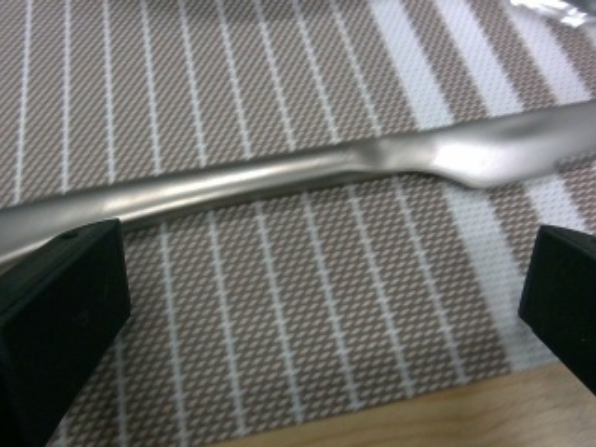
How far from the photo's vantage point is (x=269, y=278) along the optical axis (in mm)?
101

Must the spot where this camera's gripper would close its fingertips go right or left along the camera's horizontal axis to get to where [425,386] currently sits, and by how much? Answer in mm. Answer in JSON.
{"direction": "right", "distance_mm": 23}

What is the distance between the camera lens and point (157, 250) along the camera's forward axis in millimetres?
103

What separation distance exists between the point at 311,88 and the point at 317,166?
0.031 metres

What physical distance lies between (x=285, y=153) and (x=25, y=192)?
0.073m

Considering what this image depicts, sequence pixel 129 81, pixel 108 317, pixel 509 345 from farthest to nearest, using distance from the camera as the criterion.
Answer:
pixel 129 81
pixel 509 345
pixel 108 317

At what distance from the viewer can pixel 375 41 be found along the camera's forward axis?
133 millimetres

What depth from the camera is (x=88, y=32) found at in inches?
5.17

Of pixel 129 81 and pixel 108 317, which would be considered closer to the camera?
pixel 108 317

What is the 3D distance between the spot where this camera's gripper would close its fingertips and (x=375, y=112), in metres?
0.045

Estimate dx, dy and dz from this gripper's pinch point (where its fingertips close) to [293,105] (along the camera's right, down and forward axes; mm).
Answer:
(-8, -43, 8)

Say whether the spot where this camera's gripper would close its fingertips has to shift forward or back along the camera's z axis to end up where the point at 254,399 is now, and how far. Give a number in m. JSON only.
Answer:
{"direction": "back", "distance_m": 0.023}

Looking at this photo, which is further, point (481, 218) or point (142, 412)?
point (481, 218)

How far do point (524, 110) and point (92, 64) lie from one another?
0.443 ft

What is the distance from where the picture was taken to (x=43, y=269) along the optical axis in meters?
0.063

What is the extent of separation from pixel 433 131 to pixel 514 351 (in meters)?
0.061

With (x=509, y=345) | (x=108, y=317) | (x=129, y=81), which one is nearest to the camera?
(x=108, y=317)

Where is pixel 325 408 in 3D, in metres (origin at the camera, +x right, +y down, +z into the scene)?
(0.006, 0.042, 0.090)

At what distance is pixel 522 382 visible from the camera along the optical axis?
0.094 m

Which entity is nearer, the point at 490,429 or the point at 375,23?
the point at 490,429

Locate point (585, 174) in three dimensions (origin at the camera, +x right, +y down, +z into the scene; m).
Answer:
(0.081, -0.014, 0.116)

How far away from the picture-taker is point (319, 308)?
99 mm

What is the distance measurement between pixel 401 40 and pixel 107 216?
10.6cm

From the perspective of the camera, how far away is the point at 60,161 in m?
0.113

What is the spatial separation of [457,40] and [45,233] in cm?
13.6

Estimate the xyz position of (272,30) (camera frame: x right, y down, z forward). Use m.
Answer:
(-0.008, -0.064, 0.133)

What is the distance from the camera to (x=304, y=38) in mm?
133
